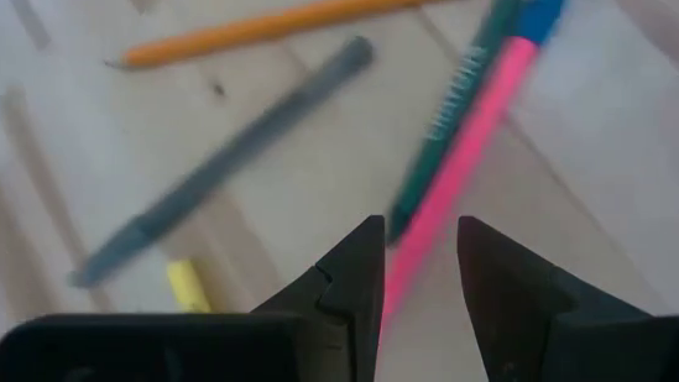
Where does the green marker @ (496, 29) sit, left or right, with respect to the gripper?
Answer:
right
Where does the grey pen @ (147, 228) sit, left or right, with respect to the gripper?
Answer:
left
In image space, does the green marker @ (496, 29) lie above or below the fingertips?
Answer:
above
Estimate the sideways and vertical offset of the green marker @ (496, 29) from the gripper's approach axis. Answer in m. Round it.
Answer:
right 0.02 m, up 0.05 m
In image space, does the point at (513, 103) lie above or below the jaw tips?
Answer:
above
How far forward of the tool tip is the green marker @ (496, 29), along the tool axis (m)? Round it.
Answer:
approximately 0.03 m
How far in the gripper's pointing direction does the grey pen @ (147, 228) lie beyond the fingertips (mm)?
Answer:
approximately 43 mm
